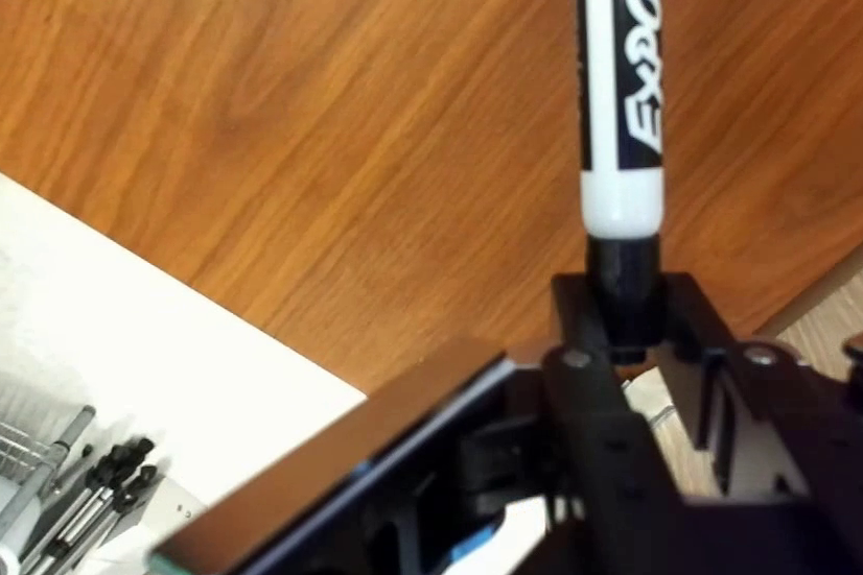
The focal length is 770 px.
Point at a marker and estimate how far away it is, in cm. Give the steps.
Position in the image: (619, 48)
Edge pixels: (581, 91), (661, 89)
Size in pixels = sqrt((661 - 581)^2 + (91 - 89)^2) = 80 px
Real size ≈ 1.5 cm
Depth = focal length * real size / size in pixels = 770 * 1.5 / 80 = 14.4 cm
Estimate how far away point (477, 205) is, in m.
0.289
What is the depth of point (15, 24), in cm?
27.1
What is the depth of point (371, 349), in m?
0.326
